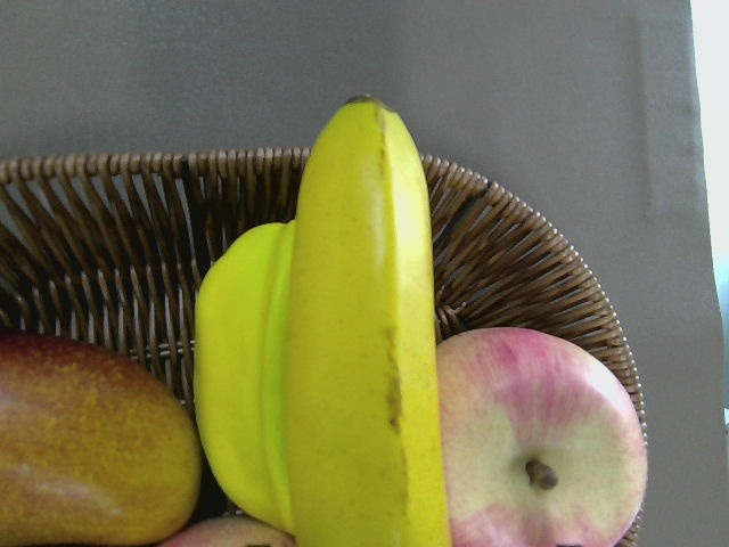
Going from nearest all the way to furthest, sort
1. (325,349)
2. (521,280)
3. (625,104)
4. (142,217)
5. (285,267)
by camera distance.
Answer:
(325,349) → (285,267) → (142,217) → (521,280) → (625,104)

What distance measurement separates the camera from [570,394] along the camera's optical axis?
6.29 inches

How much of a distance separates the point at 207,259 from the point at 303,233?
0.079 meters

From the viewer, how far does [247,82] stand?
221 mm

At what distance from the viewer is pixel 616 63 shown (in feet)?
0.840

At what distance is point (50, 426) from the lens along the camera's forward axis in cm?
14.6

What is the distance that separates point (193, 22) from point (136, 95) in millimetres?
38

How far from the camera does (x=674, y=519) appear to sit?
0.869 ft

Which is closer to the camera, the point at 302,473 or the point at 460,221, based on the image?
the point at 302,473

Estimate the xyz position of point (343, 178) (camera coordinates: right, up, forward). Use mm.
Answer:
(-6, 24, 137)

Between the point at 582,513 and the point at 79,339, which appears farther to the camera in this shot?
the point at 79,339

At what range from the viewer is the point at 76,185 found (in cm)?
17.3

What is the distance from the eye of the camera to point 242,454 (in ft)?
0.502

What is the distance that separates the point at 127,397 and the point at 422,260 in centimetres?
9.9

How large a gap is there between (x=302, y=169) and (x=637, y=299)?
0.596ft

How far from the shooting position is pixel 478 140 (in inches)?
9.51

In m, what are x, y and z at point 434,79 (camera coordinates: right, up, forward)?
(0.031, 0.087, 0.237)

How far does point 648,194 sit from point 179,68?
0.741 feet

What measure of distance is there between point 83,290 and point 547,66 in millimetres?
224

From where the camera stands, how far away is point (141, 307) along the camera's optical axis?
0.667 ft

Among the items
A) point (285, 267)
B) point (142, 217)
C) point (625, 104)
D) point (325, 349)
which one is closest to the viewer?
point (325, 349)

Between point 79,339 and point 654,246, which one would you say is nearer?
point 79,339

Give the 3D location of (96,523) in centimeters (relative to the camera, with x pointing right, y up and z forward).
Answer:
(-7.8, -7.3, 15.2)
